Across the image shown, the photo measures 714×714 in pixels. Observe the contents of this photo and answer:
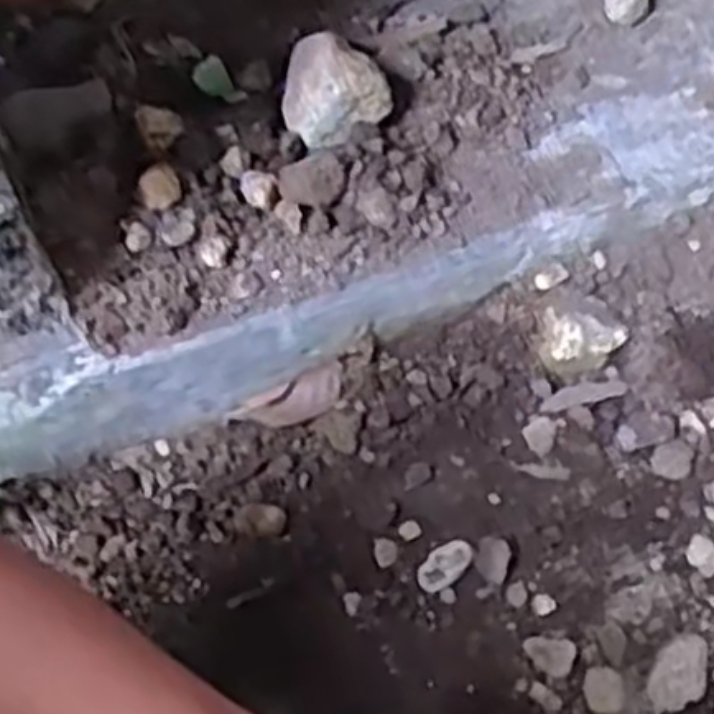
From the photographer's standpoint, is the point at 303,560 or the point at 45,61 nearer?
the point at 303,560

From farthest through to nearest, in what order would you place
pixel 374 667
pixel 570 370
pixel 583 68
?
pixel 583 68 → pixel 570 370 → pixel 374 667

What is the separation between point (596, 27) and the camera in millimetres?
812

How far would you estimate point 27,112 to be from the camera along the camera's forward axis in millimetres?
700

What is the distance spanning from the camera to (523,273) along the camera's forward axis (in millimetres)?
720

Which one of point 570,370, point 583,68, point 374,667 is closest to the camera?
point 374,667

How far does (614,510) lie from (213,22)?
0.477m

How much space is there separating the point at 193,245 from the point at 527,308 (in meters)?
0.223

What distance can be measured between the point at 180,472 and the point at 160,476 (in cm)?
1.2

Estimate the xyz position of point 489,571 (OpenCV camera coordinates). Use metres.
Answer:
(0.081, 0.130, 0.636)

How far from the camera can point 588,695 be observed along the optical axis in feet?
1.964

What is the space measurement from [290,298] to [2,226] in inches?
6.79

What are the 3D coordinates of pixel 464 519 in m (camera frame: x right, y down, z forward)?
(0.070, 0.105, 0.681)

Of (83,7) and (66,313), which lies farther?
(83,7)

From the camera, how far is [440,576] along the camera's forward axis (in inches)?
25.33

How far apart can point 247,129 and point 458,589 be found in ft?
1.103

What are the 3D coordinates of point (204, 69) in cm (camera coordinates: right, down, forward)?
(-10.5, -20.3, 76.8)

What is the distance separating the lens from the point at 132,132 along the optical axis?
0.711m

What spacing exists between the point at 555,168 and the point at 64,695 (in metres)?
0.485

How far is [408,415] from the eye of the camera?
28.25 inches

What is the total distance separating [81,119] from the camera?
721mm

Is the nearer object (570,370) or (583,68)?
(570,370)

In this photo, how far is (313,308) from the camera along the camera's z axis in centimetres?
68.2
